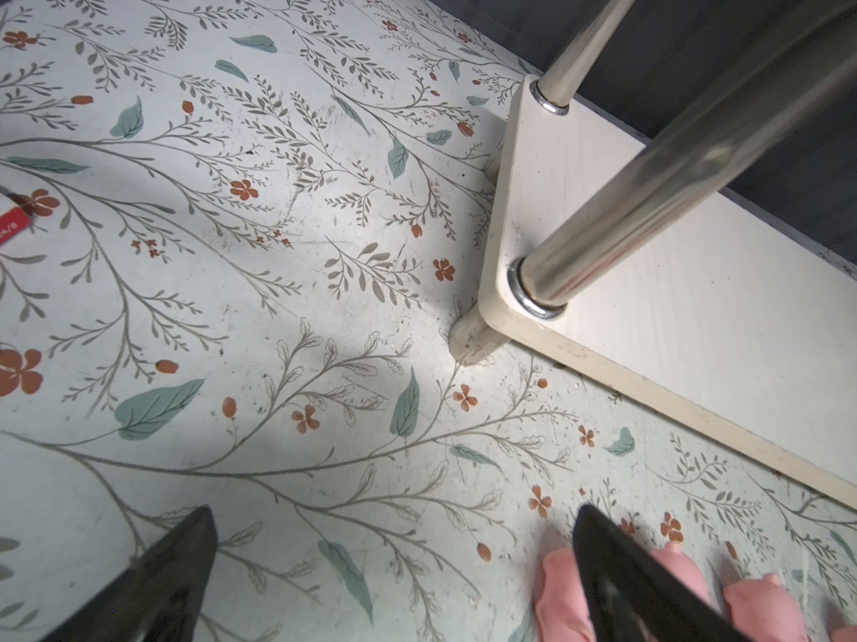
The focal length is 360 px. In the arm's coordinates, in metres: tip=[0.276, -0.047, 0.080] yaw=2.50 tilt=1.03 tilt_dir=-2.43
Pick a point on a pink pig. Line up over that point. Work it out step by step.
Pink pig: at (766, 613)
Going straight down, the gripper lands at: (335, 536)
Offset right in the picture ≈ 0.224 m
Offset up in the picture ≈ -0.034 m
Picture right, in the arm's axes = (cos(yaw), sin(yaw)) = (cos(2.50), sin(2.50)) = (-0.801, 0.598)
Picture up, in the arm's axes = (-sin(yaw), cos(yaw)) = (-0.598, -0.801)
Move = offset right × picture right + offset up × picture up = 0.224 × (-0.801, 0.598) + (-0.034) × (-0.598, -0.801) = (-0.159, 0.161) m
Goal = tip + move = (0.276, -0.047) + (-0.159, 0.161) = (0.117, 0.114) m
Distance to move = √((-0.159)² + 0.161²) = 0.226 m
Lined up before moving (within 0.02 m)? 0.226 ≥ 0.02, so no
